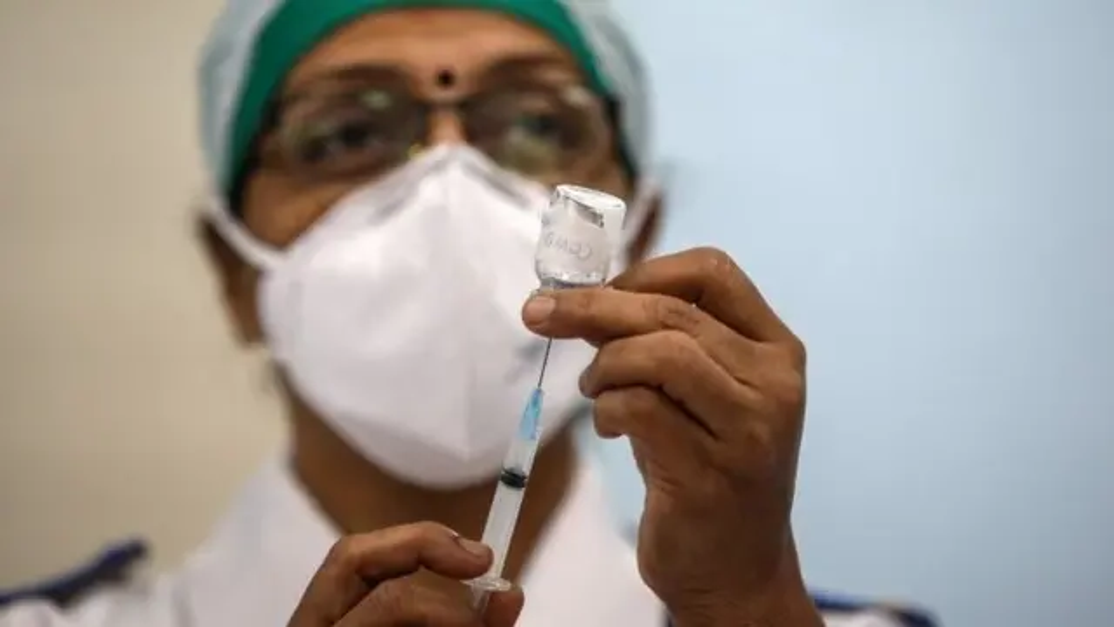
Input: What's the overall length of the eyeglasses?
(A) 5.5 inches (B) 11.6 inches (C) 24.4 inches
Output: (A)
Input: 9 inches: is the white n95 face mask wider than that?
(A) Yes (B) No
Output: (B)
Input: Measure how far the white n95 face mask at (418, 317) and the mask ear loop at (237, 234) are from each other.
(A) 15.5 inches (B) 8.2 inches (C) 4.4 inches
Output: (C)
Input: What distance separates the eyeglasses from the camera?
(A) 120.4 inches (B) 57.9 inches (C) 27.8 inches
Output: (C)
